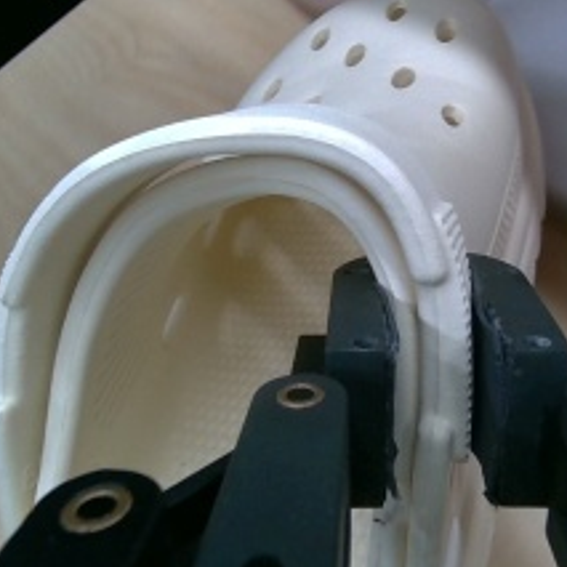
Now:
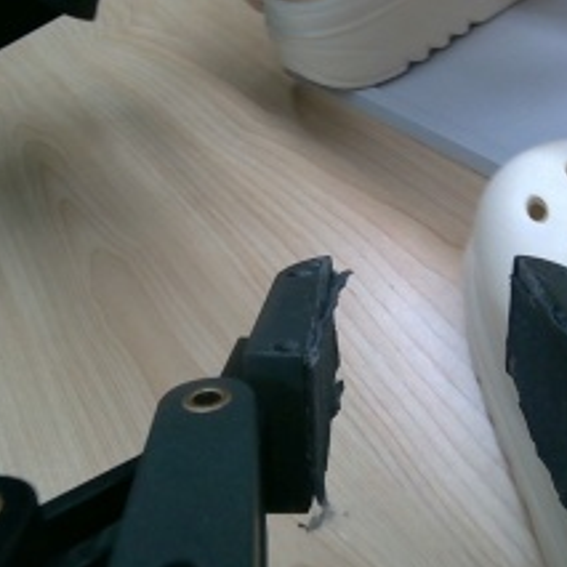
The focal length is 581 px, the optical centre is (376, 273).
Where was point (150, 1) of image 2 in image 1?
[158, 14]
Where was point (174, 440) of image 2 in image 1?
on the gripper
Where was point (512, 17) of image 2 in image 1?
out of view
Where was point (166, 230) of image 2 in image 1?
hidden
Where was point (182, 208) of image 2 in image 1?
hidden
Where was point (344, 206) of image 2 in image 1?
out of view
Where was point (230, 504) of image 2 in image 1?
on the gripper
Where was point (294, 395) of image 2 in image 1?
on the gripper
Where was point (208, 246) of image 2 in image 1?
hidden
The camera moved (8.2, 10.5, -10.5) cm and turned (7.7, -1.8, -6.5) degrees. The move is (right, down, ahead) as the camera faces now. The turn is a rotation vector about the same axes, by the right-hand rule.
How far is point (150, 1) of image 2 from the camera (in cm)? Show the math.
In image 1: (158, 14)
Lens distortion: small
With the camera's turn undone = (158, 14) rotated by (-7.7, 1.8, 6.5) degrees = (213, 85)
Shift in y = 85 − 1 = 84 px
Pixels from centre = 85 − 273 = -188 px
Depth = (focal length × move down − pixels from centre × move ahead) ÷ shift = (581 × 10.5 − (-188) × (-10.5)) ÷ 84 = (6100.5 − 1974) ÷ 84 = 4126.5 ÷ 84 = 49.1 cm
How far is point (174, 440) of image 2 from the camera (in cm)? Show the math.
In image 1: it moves with the camera, so can't triangulate
Depth by eye ≈ 6.4 cm
